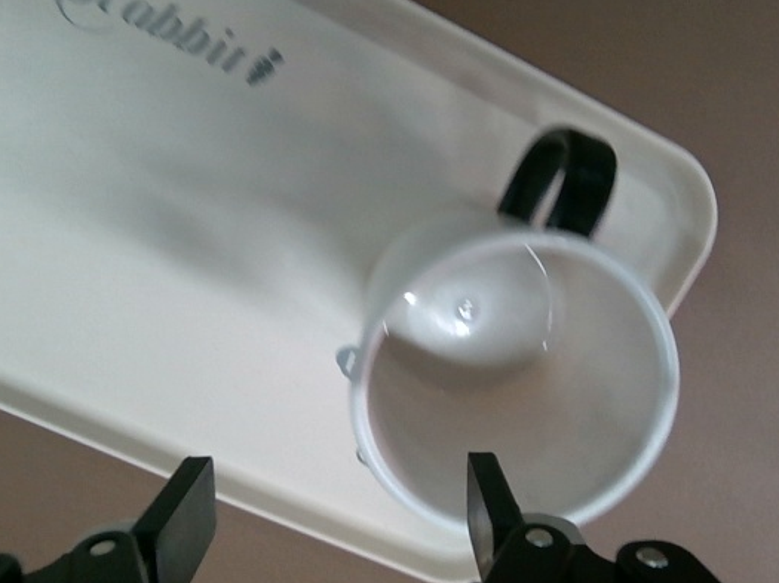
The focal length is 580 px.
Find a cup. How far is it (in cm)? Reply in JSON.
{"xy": [515, 376], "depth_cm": 24.4}
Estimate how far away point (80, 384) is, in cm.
25.1
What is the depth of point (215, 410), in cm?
25.5
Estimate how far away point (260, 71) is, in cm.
22.4
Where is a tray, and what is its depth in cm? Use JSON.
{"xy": [122, 195], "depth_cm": 23.3}
